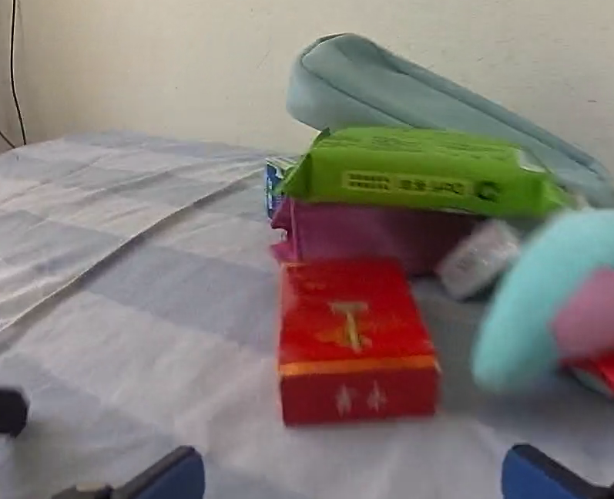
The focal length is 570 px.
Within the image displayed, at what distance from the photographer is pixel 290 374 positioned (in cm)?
17.7

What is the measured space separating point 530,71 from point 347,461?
1.175 feet

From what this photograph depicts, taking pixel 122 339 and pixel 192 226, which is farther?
pixel 192 226

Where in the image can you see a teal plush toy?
(595, 297)

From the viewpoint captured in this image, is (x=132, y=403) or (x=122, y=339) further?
(x=122, y=339)

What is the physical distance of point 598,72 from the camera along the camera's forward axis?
38.3 cm

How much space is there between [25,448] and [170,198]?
0.252 meters

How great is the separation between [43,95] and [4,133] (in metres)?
0.119

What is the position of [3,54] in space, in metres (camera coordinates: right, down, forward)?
(-0.457, -0.304, 0.743)

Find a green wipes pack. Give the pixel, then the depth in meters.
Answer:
(417,173), 0.246 meters

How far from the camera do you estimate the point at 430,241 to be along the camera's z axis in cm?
26.4

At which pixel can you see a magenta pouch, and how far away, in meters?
(364, 235), 0.266 meters

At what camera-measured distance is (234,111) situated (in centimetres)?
57.6

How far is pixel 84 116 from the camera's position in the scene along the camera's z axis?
2.307 ft

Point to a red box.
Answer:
(357, 343)

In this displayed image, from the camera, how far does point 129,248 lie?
32.3 cm

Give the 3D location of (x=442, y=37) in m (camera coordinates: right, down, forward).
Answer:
(0.106, -0.176, 0.440)

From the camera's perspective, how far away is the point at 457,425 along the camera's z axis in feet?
0.596

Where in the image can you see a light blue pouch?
(425, 100)

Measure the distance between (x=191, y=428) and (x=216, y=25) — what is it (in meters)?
0.467

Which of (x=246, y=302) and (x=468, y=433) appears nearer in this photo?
(x=468, y=433)

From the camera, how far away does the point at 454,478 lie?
0.159 m
